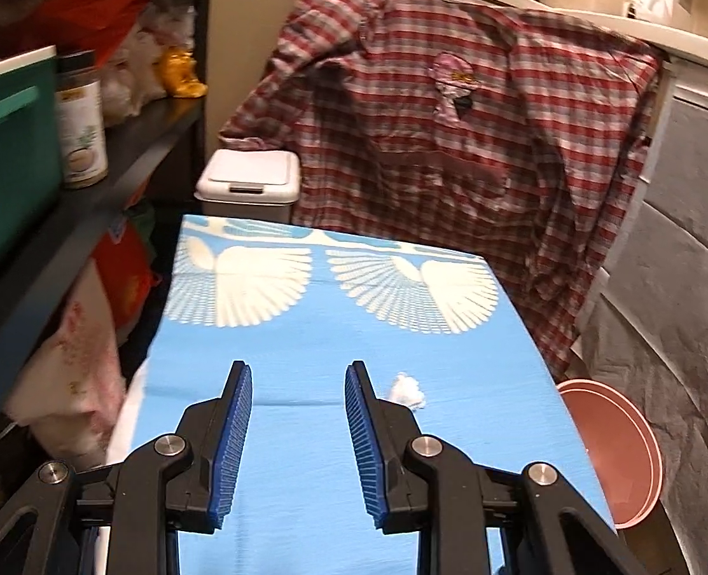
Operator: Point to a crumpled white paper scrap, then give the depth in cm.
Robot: column 406, row 389, 37.0 centimeters
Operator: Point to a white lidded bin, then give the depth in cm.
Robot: column 249, row 181, 68.5 centimeters
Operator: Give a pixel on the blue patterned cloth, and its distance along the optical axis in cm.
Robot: column 300, row 318, 46.3 centimeters
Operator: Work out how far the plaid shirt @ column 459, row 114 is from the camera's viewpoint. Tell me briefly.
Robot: 72.1 centimeters.
